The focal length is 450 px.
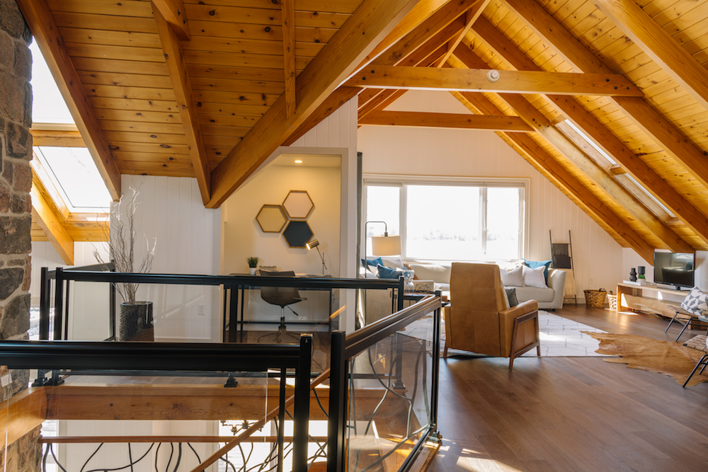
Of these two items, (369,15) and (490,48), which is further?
(490,48)

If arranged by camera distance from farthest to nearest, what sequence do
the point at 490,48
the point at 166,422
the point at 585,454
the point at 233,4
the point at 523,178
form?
the point at 523,178, the point at 490,48, the point at 233,4, the point at 585,454, the point at 166,422

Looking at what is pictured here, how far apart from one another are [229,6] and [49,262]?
15.1ft

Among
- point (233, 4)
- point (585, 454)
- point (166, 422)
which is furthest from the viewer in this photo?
point (233, 4)

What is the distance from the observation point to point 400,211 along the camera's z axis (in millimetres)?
8414

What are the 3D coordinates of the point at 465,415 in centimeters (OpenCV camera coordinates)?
(75, 121, 305)

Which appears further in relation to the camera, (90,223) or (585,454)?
(90,223)

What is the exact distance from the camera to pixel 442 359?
14.6 feet

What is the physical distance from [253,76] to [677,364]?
182 inches

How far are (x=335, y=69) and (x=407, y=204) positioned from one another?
545 centimetres

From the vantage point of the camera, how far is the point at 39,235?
225 inches

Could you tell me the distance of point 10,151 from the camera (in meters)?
2.59

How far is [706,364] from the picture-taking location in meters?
3.86

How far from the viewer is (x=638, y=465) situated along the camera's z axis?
239 cm

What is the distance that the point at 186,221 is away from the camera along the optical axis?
460 cm

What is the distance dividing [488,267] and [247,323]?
2311 millimetres

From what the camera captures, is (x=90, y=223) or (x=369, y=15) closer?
(x=369, y=15)

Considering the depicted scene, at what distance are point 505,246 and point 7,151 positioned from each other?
7.71 metres

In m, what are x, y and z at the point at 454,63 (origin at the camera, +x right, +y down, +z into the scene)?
(1.64, -2.81, 7.36)

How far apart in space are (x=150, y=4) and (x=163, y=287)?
1879 mm

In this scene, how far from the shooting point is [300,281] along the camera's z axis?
280 centimetres

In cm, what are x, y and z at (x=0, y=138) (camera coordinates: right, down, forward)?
(-195, -54, 249)

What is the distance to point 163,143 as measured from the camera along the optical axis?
4059mm
